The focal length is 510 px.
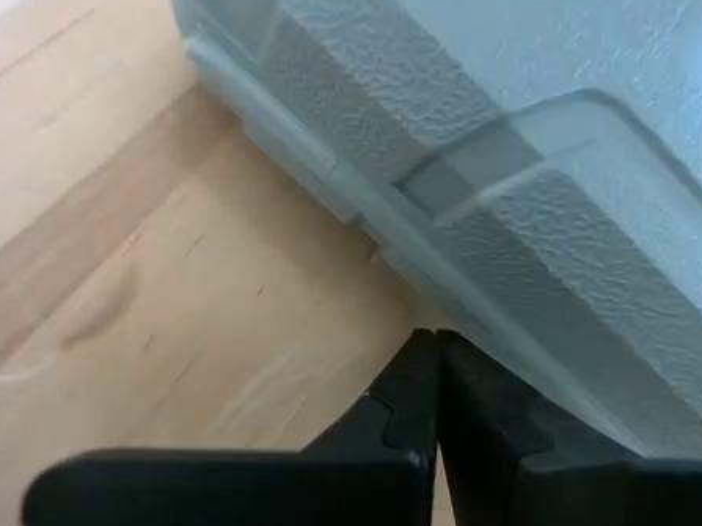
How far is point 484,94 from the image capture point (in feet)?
0.233

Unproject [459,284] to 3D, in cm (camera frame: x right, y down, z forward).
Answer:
(1.9, 0.4, 9.0)

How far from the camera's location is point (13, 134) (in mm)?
95

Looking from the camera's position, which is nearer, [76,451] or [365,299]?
[76,451]

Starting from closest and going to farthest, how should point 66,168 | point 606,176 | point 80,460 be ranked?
point 80,460 → point 606,176 → point 66,168

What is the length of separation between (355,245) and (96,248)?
0.050 metres

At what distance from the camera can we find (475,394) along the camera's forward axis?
7.4 cm

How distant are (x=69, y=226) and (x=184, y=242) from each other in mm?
20

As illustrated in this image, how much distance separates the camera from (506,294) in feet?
0.284

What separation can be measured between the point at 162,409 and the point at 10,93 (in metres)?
0.064

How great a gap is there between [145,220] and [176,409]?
3.6 cm

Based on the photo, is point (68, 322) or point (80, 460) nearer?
point (80, 460)

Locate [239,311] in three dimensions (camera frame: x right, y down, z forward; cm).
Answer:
(-2.2, 1.0, 10.1)

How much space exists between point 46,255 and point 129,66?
4.1 centimetres

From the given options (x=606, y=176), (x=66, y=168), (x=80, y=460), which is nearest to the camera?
(x=80, y=460)

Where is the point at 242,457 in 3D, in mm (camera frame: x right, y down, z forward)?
(-8, 14, 36)

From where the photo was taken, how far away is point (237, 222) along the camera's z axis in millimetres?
104

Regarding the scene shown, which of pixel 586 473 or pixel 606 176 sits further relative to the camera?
pixel 606 176

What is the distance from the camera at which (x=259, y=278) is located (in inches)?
4.07

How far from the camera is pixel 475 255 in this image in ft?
0.277

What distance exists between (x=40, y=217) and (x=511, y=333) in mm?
87

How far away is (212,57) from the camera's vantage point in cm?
8.9

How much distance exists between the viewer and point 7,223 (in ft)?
0.299
